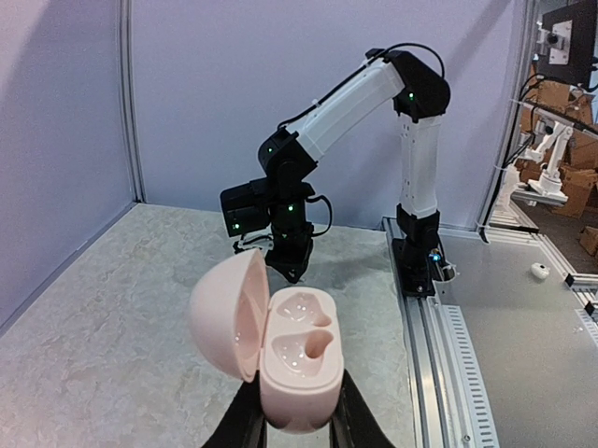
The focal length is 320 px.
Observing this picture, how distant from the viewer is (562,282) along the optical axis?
612 millimetres

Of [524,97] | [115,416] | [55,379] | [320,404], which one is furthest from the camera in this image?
[524,97]

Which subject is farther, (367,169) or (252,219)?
(367,169)

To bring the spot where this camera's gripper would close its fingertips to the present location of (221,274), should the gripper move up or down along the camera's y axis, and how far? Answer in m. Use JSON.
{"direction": "up", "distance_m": 0.038}

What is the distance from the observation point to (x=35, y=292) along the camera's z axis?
49.9cm

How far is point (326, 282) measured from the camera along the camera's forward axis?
61.4 centimetres

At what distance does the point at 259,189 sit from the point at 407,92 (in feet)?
0.861

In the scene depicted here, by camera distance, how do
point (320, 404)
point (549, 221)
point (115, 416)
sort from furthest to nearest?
point (549, 221) > point (115, 416) > point (320, 404)

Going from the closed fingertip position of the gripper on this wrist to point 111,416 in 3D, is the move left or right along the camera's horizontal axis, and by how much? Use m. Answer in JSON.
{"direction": "left", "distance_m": 0.250}

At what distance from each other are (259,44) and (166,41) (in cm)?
25.4

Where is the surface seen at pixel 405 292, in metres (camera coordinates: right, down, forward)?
(0.213, 0.141, 0.583)

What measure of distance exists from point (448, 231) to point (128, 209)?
91.1 centimetres

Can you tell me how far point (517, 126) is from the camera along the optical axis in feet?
2.142

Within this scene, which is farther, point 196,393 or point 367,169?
point 367,169

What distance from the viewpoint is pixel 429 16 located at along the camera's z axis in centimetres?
58.8

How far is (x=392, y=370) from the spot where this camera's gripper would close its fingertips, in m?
0.410

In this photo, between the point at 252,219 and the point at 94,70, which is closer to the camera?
the point at 252,219

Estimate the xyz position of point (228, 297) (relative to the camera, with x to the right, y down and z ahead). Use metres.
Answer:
(-0.016, 0.018, 0.072)

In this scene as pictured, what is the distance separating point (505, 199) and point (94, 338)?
1.247 meters

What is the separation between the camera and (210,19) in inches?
25.86

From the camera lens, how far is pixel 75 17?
1.634 ft

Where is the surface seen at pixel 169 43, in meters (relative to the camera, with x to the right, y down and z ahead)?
(-0.329, -0.459, 0.696)

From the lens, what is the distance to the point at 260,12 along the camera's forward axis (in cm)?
63.9

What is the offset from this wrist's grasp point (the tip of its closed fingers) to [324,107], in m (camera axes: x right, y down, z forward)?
(0.039, -0.207, 0.326)

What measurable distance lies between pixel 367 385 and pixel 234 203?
32.8 cm

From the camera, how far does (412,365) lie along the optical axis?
1.443 ft
